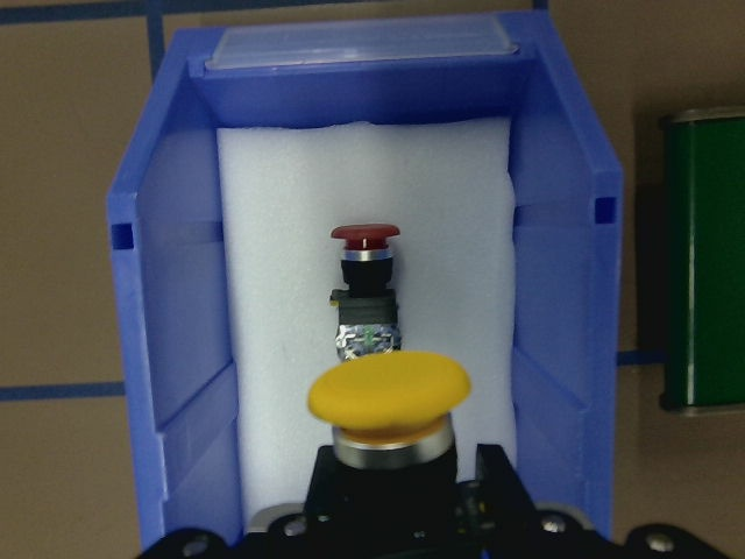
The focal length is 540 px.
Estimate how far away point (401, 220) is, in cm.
32.6
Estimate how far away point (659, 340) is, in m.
0.36
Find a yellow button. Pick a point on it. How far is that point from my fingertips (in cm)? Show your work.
Where the fingertips would meet: at (417, 475), depth: about 16.0 cm
Yellow button: at (399, 390), depth: about 12.9 cm
Forward = object depth - fingertip depth = 12.9 - 16.0 = -3.1 cm
Right of the fingertips: about -0.7 cm
Down from the fingertips: about -3.1 cm
Total distance = sqrt(forward^2 + right^2 + down^2) = sqrt((-3.1)^2 + (-0.7)^2 + (-3.1)^2) = 4.4 cm
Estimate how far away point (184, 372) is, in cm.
26.3
